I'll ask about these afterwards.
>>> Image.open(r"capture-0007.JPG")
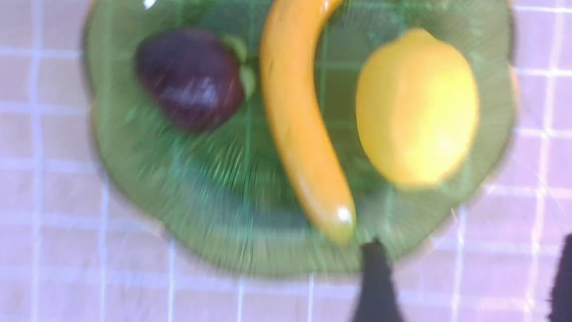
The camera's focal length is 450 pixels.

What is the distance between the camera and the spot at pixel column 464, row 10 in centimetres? 28.5 cm
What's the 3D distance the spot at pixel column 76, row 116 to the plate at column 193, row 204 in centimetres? 10.5 cm
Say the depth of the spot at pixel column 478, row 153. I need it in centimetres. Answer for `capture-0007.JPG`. 30.3 cm
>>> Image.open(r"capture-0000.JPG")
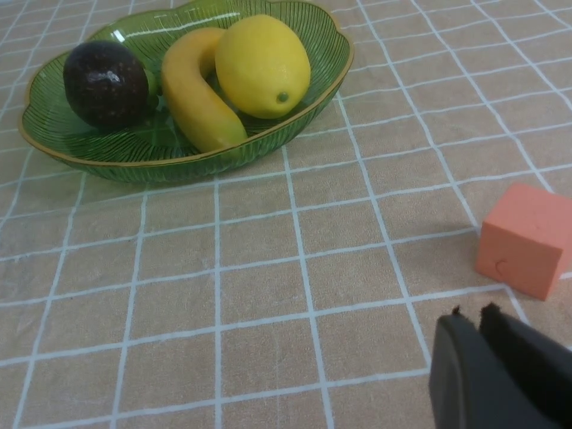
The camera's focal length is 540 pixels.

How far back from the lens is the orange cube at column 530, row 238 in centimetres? 24.4 cm
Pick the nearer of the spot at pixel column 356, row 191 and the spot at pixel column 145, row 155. the spot at pixel column 356, row 191
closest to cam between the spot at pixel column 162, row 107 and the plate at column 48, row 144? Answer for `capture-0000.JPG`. the plate at column 48, row 144
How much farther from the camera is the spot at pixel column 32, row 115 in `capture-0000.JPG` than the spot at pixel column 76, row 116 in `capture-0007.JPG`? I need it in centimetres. 6.7 cm
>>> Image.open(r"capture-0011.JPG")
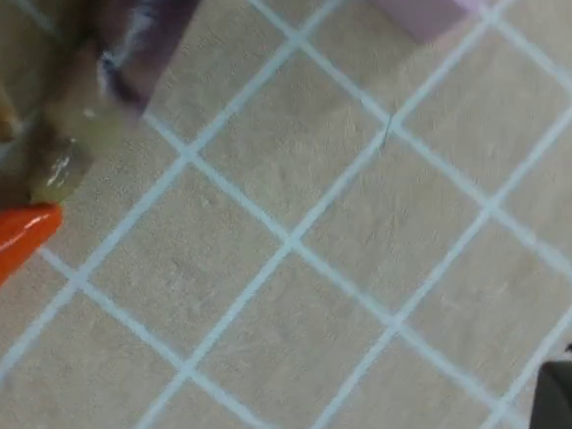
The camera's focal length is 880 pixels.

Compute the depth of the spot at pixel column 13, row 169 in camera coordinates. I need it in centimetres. 24.3 cm
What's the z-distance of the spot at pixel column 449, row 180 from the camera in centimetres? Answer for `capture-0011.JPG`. 25.9 cm
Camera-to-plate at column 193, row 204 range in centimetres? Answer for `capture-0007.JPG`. 31.9 cm
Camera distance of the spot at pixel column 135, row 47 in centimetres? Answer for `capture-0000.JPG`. 46.4 cm
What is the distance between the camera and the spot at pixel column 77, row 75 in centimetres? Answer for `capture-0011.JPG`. 22.1 cm
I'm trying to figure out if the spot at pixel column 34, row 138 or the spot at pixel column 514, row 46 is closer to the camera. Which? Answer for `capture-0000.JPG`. the spot at pixel column 34, row 138
